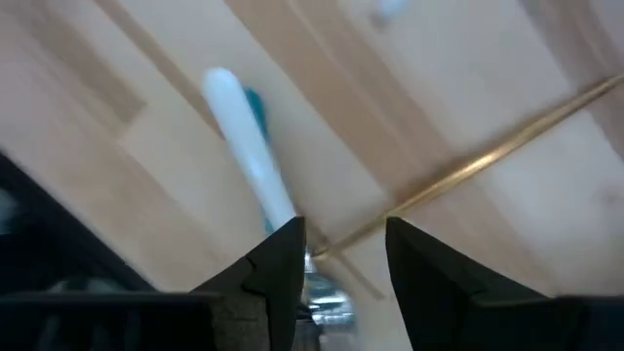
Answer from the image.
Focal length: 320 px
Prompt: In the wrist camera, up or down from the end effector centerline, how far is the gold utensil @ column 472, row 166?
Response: Up by 0.9 cm.

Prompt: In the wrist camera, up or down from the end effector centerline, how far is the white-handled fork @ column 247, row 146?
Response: Up by 1.7 cm.

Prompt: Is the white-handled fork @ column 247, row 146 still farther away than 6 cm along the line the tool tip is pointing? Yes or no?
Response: No.

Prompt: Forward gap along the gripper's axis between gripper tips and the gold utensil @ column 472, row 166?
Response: Around 4.4 cm.

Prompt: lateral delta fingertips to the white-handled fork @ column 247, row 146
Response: Left by 4.3 cm.

